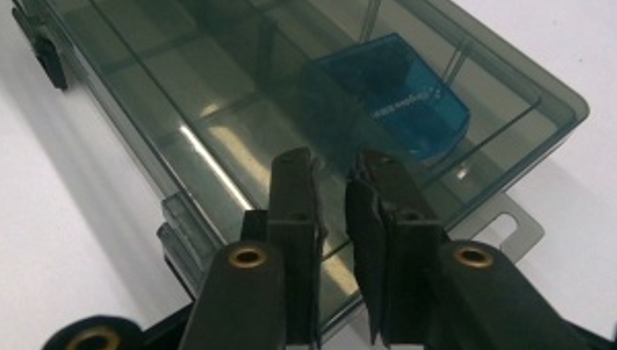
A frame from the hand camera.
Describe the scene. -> A black two-fingered gripper is over a see-through, grey-green plastic case with compartments. A small blue item with pale lettering is visible at the case's far end. The case rests on a plain white surface.
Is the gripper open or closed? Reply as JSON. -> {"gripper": "open"}
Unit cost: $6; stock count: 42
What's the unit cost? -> The unit cost is $6.
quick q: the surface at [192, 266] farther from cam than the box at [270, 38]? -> nope
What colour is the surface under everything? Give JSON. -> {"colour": "white"}
